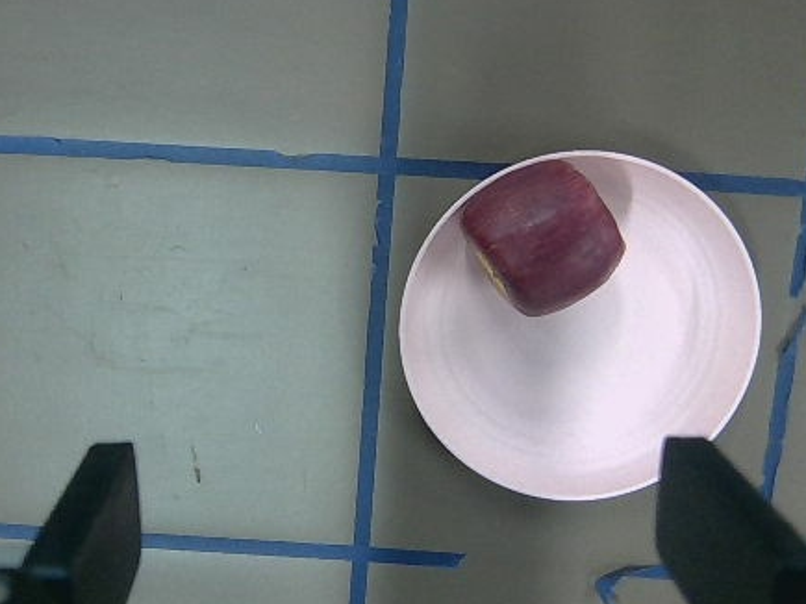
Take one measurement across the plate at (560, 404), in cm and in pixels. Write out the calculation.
True span ~ 19.5 cm
Edges: (434, 433), (723, 214)
Apparent span = sqrt((723 - 434)**2 + (433 - 214)**2) = 363 px
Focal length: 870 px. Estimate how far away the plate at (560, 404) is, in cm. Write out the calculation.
Depth = focal length * true span / apparent span = 870 * 19.5 / 363 = 46.7 cm
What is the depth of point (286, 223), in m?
0.495
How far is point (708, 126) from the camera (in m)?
0.479
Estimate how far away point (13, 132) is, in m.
0.490
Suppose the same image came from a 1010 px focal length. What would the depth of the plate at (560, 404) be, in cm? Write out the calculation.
Depth = focal length * true span / apparent span = 1010 * 19.5 / 363 = 54.3 cm
